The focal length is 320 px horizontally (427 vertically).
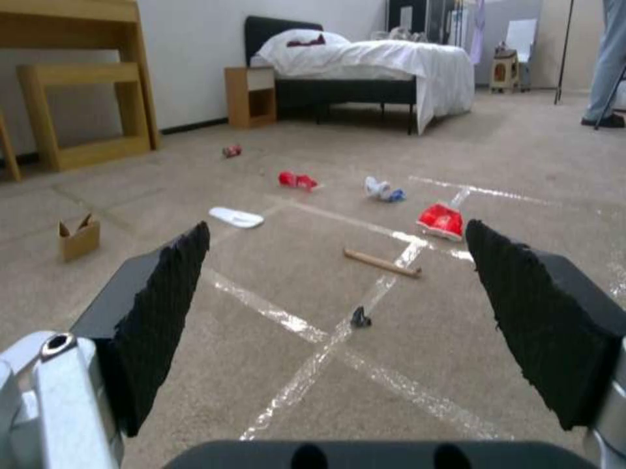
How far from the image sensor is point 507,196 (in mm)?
1429

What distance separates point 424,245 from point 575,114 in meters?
3.402

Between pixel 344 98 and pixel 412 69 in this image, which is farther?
pixel 344 98

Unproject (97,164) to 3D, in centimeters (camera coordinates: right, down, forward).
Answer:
(-149.7, -36.0, 215.4)

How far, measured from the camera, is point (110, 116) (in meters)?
2.576

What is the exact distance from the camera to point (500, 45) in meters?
5.532

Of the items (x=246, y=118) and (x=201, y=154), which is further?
(x=246, y=118)

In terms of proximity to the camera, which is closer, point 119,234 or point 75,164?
point 119,234

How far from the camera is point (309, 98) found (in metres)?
3.219

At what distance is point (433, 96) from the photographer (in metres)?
2.636

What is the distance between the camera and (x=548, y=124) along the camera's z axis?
287.9 cm

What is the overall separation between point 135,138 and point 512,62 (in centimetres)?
570.4

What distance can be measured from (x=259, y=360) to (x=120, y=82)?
2.458 metres

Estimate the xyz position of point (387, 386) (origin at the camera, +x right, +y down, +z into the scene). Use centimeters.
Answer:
(14.1, 22.4, 61.7)

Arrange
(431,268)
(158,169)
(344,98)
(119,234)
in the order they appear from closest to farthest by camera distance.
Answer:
(431,268), (119,234), (158,169), (344,98)

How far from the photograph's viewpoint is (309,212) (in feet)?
4.394

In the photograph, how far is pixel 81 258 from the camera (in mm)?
1075

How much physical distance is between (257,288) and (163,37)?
2.715 meters

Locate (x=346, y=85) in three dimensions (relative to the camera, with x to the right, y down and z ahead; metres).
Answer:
(0.293, -1.038, 2.935)

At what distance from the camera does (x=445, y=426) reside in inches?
21.43

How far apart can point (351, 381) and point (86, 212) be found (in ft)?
4.646

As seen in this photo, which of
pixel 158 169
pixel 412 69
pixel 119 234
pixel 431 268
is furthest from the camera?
pixel 412 69

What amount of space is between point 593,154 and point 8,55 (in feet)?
12.388
